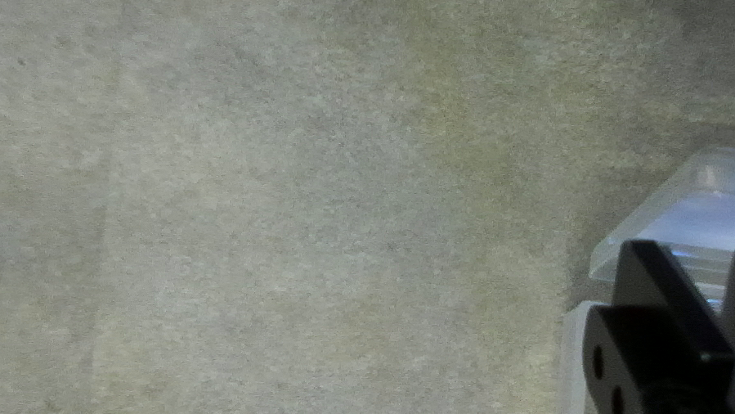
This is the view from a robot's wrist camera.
Q: What is the depth value of the spot at pixel x=324, y=85?
A: Approx. 9.5 inches.
Q: what is distance of the spot at pixel x=556, y=411 to the camera
A: Approx. 8.8 inches.
Q: Based on this photo, what's the distance between the spot at pixel x=256, y=8 and the spot at pixel x=556, y=411?
A: Approx. 5.4 inches.
Q: Say the depth of the spot at pixel x=570, y=68.
A: Approx. 9.8 inches.
Q: How far is the spot at pixel x=10, y=348 from me, looking through this camera?
A: Approx. 8.5 inches.
Q: For this image, determine the depth of the spot at pixel x=69, y=240.
A: Approx. 8.8 inches.
Q: What is the distance between the camera and the spot at pixel x=256, y=8?
A: Approx. 9.6 inches.
Q: Compute the norm of the vector from the spot at pixel x=324, y=85 to the spot at pixel x=10, y=348.
A: Approx. 4.2 inches.
